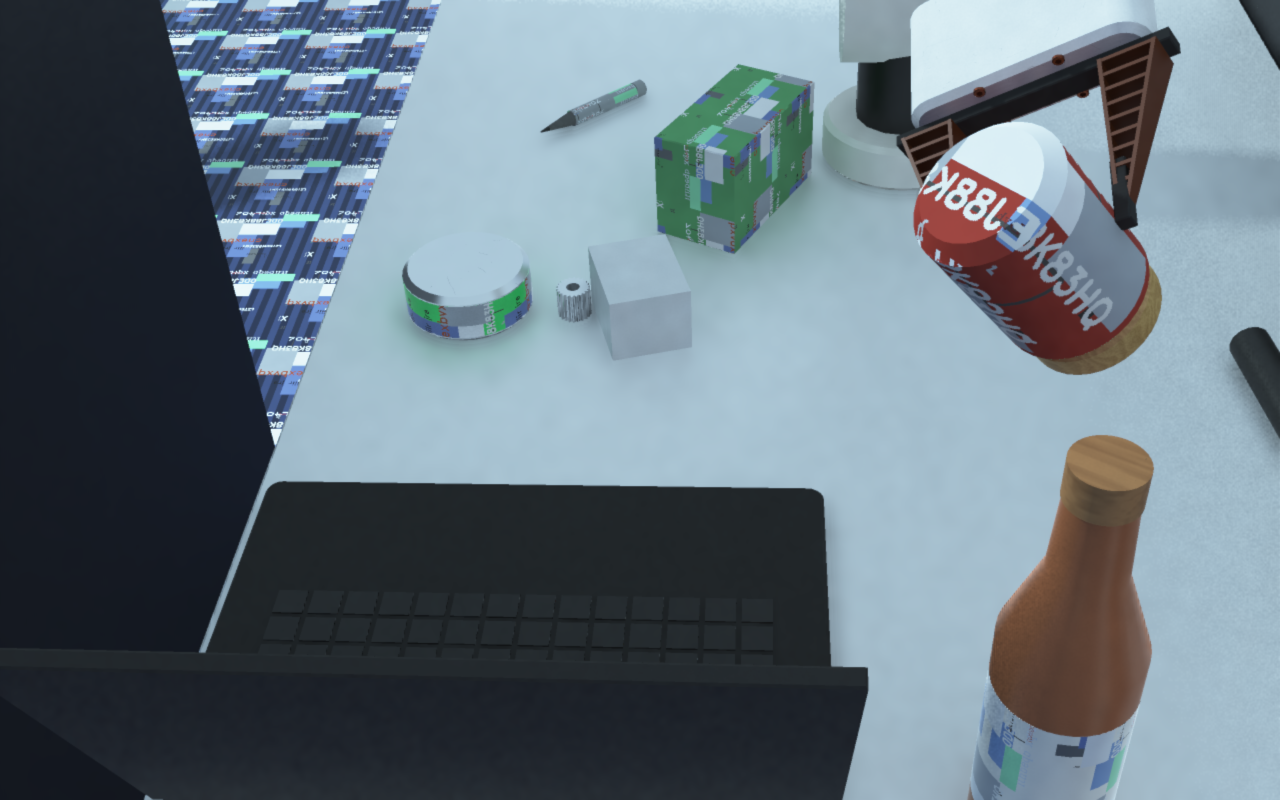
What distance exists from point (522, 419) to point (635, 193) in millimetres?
269

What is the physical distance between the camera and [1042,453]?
34.69 inches

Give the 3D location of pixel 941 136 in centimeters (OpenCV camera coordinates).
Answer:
(12.5, -10.9, 62.3)

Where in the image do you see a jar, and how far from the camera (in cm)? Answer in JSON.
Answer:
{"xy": [1038, 248], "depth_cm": 52.1}

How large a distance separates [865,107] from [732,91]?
4.16 inches

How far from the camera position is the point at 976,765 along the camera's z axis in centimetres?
64.1

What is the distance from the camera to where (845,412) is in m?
0.917

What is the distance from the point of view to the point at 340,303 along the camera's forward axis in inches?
40.51

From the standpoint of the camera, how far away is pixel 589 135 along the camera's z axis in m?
1.194

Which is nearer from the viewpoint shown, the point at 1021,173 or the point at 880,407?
the point at 1021,173

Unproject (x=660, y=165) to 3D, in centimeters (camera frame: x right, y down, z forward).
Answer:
(1.4, -16.3, 104.4)

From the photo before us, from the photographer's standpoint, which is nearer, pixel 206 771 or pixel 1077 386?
pixel 206 771

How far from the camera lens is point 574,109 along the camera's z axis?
1.201 meters

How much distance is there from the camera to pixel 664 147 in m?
1.033

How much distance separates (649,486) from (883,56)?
0.399m

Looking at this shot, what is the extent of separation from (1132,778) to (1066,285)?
0.285 meters

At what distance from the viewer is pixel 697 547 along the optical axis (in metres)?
0.816

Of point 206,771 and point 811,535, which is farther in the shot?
point 811,535

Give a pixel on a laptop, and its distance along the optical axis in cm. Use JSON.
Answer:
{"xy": [487, 605], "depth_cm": 78.9}
